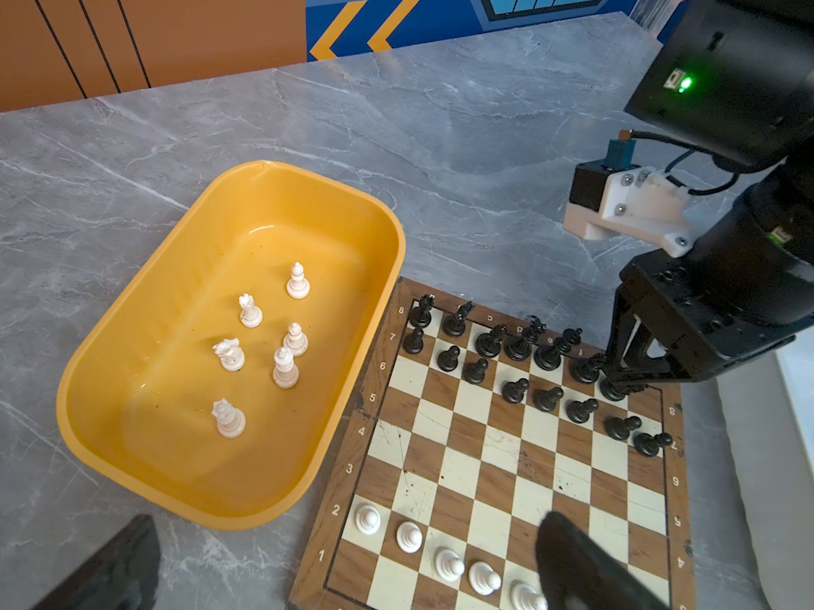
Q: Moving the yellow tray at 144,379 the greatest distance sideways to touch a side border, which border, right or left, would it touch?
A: right
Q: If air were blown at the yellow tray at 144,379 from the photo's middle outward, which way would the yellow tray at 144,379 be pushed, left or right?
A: left
